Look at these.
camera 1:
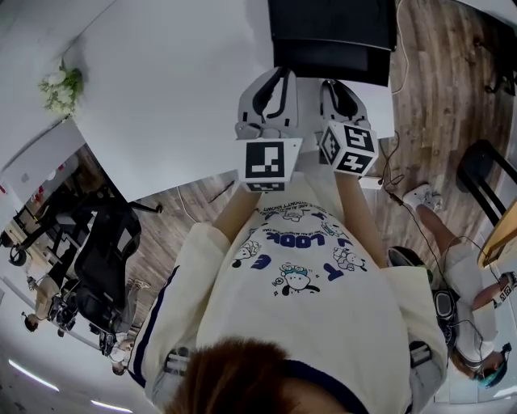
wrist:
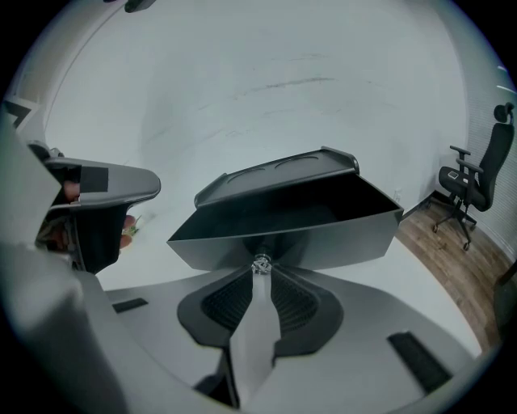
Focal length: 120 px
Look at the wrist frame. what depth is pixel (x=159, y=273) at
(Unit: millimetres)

399mm

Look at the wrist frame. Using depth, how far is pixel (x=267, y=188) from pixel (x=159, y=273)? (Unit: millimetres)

593mm

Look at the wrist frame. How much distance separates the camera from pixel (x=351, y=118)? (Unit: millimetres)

384mm

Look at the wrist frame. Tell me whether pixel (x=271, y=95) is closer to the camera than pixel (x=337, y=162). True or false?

false

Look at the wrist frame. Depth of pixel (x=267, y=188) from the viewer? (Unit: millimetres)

159mm

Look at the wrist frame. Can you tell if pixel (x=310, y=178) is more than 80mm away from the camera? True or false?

true

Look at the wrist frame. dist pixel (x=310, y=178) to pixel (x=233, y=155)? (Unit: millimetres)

374mm

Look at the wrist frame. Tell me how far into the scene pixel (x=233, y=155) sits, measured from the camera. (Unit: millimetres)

443mm

